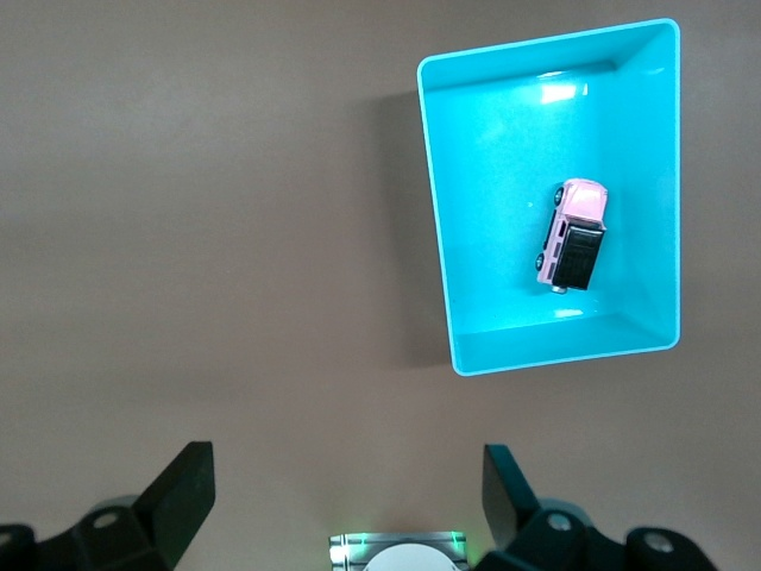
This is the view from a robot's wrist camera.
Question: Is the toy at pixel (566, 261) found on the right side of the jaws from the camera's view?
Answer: Yes

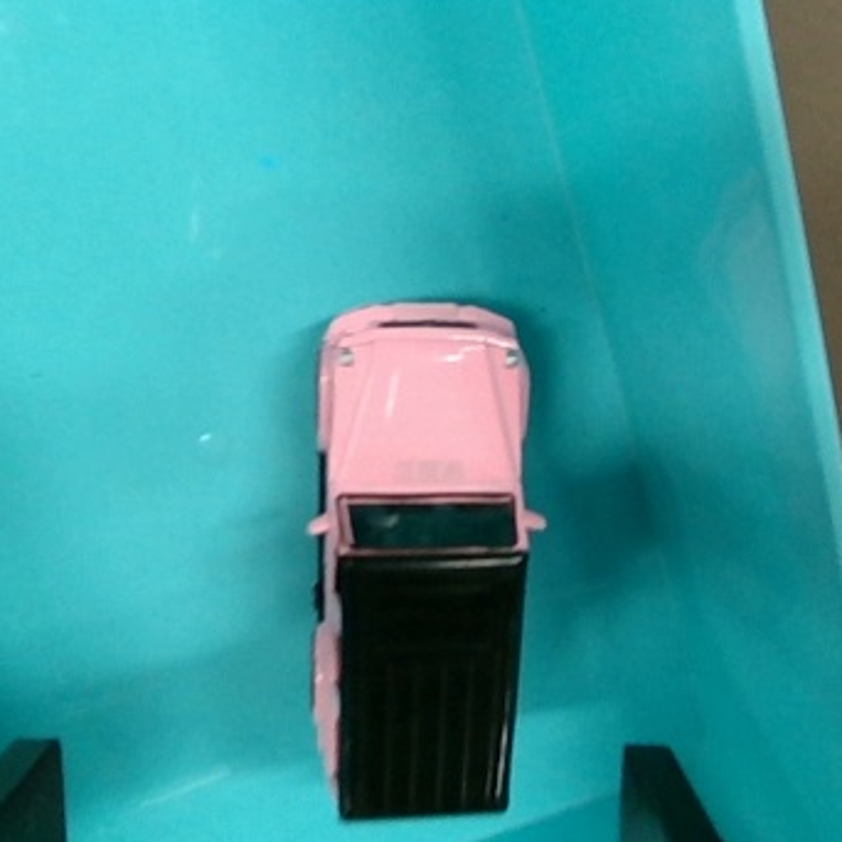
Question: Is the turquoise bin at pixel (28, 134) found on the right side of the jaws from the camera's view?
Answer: No

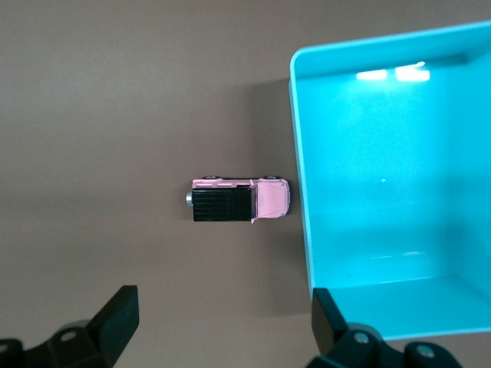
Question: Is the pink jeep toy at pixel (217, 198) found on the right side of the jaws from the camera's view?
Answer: No

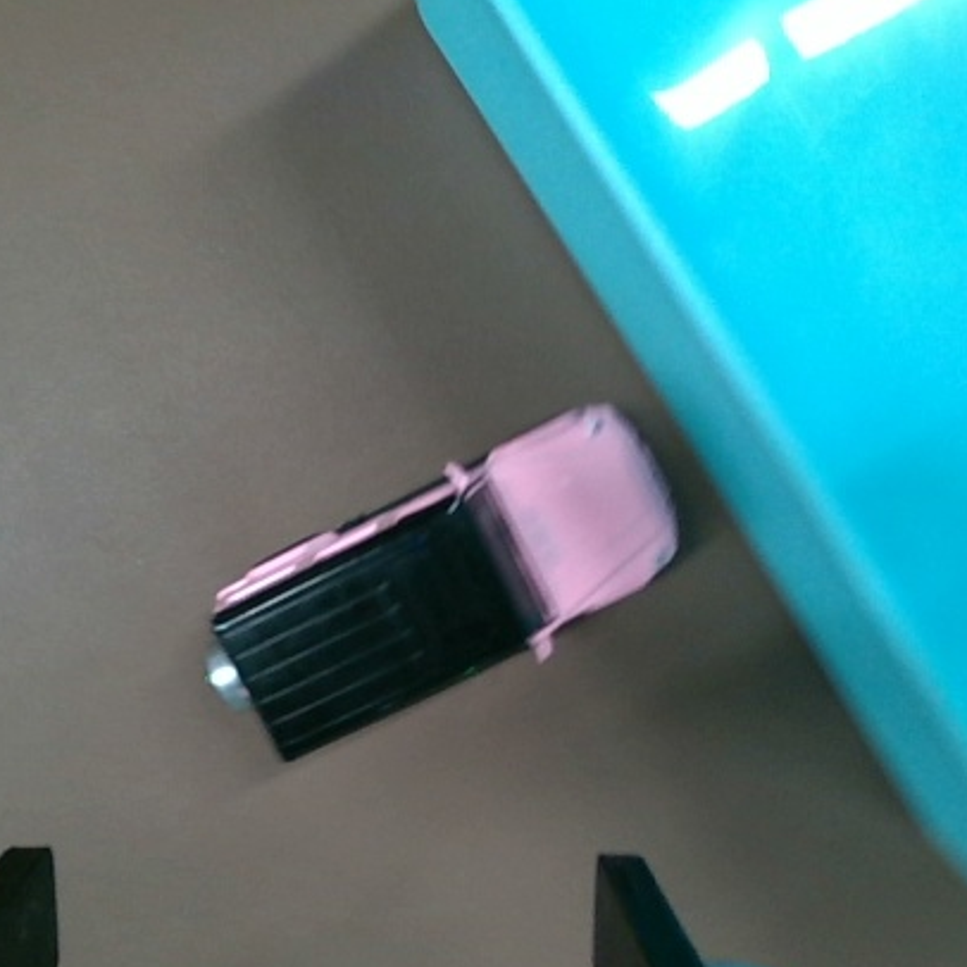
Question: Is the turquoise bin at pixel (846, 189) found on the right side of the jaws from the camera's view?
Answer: Yes

